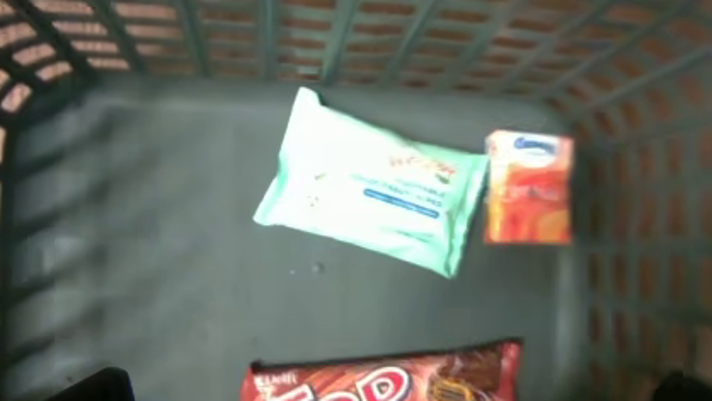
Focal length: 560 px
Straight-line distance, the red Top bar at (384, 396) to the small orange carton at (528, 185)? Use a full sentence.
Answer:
The 3D distance between the red Top bar at (384, 396) and the small orange carton at (528, 185) comes to 162 mm.
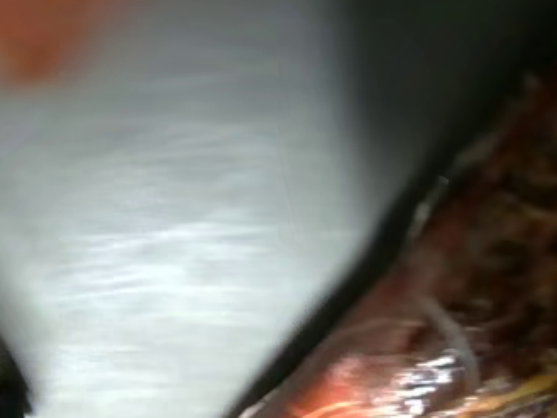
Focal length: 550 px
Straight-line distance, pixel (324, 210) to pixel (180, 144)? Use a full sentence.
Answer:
The 3D distance between pixel (324, 210) and pixel (180, 144) comes to 19 mm.
